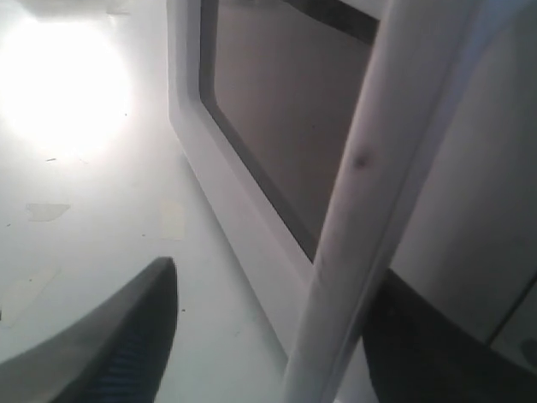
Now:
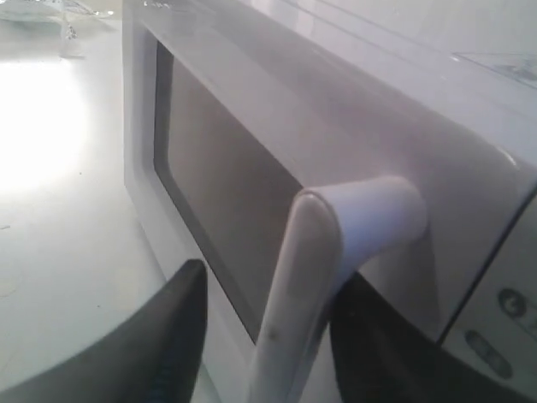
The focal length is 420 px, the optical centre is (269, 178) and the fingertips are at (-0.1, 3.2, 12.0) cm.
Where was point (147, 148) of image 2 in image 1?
[192, 74]
